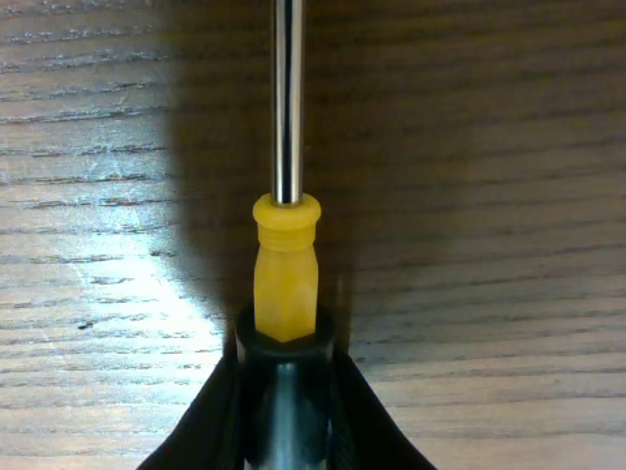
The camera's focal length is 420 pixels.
Is the separation between the spot at pixel (215,101) and the camera under 5 centimetres?
(1) Yes (2) No
2
If you stretched a string from the spot at pixel (46,274) straight to the spot at pixel (436,247), how long would it be?
(1) 8 centimetres (2) 5 centimetres
1
Tell me how much more distant the spot at pixel (164,346) is than the spot at pixel (21,176).
(1) 2 centimetres (2) 5 centimetres
1
Tell me how far it is between the spot at pixel (21,176) and the spot at pixel (164,346).
(1) 7 centimetres (2) 3 centimetres (3) 11 centimetres (4) 4 centimetres
4
How far does the spot at pixel (43,272) lie from the point of view of this shot?
(1) 14 centimetres (2) 8 centimetres (3) 24 centimetres
2
What's the distance from my viewpoint to the spot at pixel (168,132)?
(1) 7 centimetres (2) 2 centimetres (3) 4 centimetres
1
How far would I have to move to get from the spot at pixel (43,272) to the spot at pixel (215,101) in a straight line?
(1) 5 centimetres (2) 2 centimetres
1
